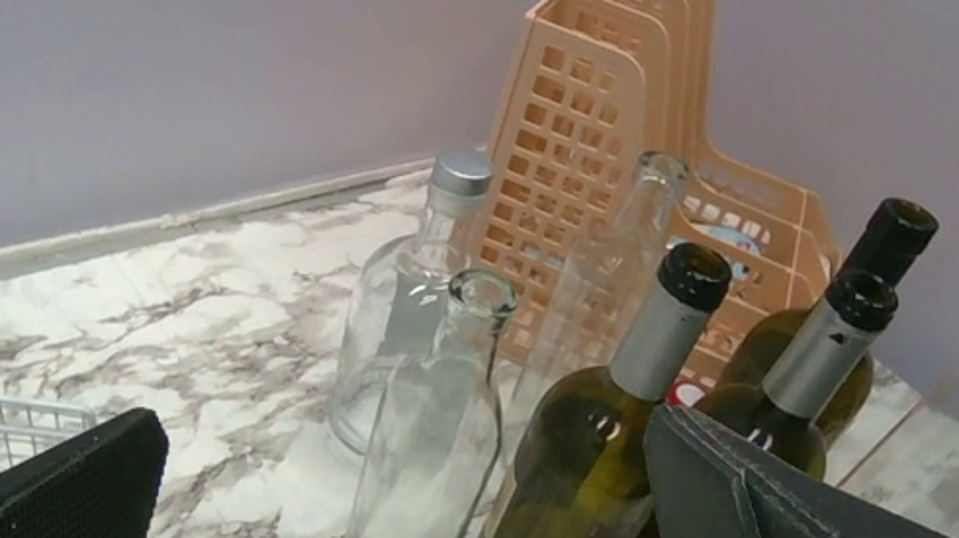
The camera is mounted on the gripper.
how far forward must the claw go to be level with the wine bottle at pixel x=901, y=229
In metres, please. About 0.216 metres, forward only.
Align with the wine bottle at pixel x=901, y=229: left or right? It's right for the wine bottle at pixel x=901, y=229.
